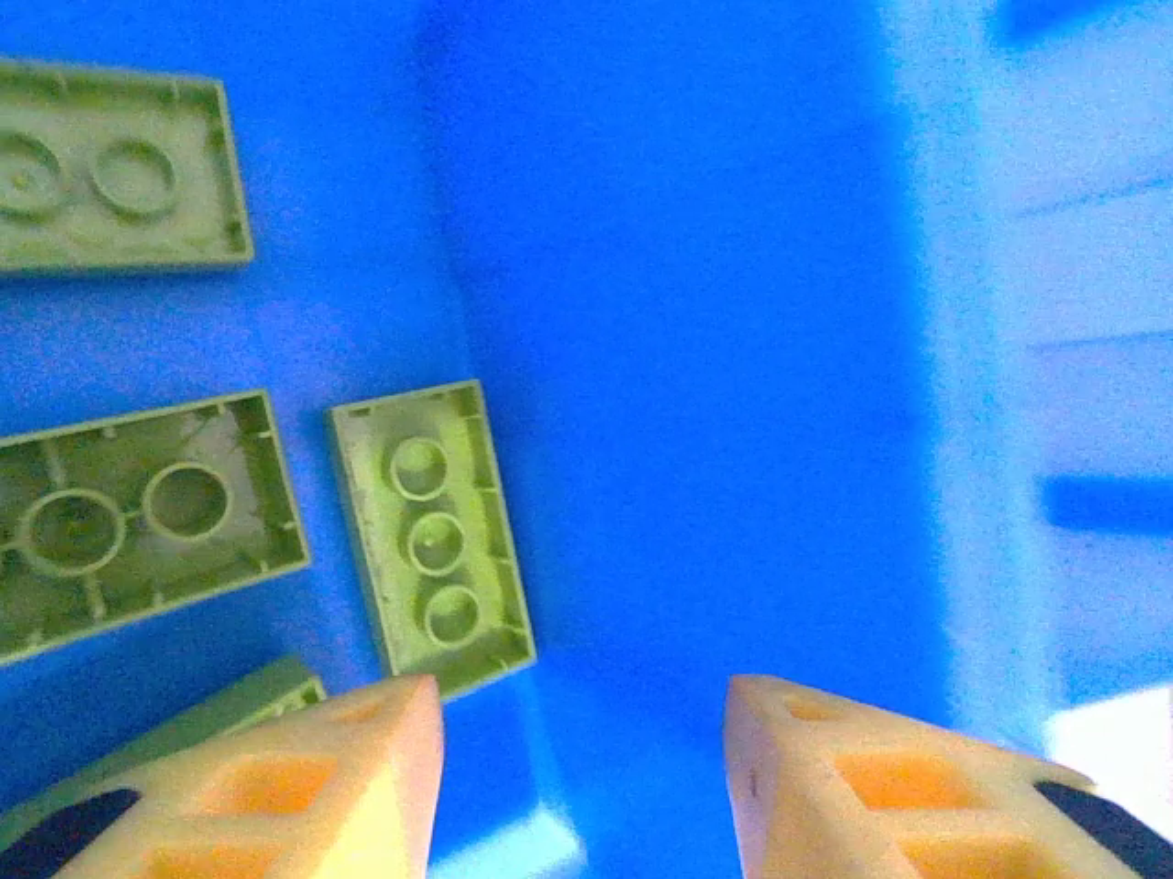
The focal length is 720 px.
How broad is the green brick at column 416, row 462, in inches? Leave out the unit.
1.3
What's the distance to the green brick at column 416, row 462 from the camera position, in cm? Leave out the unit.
15.5
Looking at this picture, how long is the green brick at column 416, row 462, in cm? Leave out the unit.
6.5
